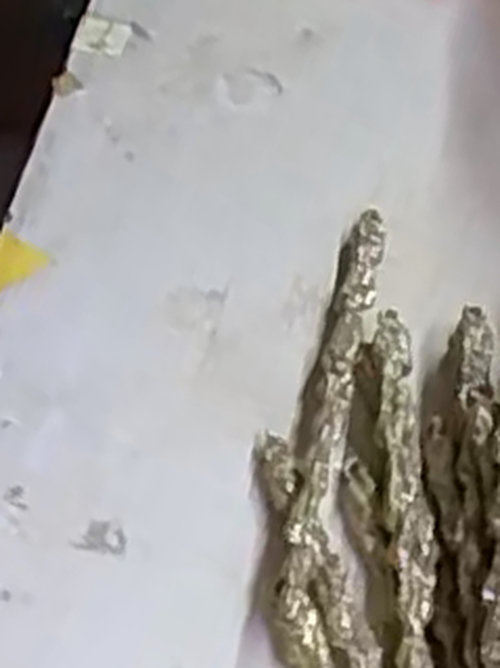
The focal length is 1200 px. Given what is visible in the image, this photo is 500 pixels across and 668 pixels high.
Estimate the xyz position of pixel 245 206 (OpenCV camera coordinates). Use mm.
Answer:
(-1, -46, 427)

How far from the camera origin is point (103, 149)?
43.9cm

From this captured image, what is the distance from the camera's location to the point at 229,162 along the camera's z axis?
0.440 m

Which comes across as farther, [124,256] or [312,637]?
[124,256]

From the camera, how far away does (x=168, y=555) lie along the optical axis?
1.131 feet

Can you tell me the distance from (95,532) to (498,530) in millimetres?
114

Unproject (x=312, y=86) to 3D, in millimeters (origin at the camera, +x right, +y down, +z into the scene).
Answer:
(24, -97, 463)

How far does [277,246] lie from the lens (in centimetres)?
41.2

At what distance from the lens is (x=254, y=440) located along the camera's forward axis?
0.367 m

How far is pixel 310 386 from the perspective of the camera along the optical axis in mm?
376

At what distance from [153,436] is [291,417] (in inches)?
1.68

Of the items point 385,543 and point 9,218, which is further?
point 9,218

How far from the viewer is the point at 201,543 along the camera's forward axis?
1.137 feet

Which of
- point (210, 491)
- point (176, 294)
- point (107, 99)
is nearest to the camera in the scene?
point (210, 491)

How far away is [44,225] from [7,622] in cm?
14.2

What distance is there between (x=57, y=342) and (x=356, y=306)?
9.7cm

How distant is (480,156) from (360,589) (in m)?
0.183

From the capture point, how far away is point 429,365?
389mm

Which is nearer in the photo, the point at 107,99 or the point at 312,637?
the point at 312,637

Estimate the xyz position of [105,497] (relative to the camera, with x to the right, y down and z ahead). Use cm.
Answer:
(-4.2, 4.7, 35.6)

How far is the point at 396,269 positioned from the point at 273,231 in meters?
0.045

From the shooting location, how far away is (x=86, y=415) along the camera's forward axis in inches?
14.69

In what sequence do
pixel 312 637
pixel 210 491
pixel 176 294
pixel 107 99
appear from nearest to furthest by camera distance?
pixel 312 637 → pixel 210 491 → pixel 176 294 → pixel 107 99
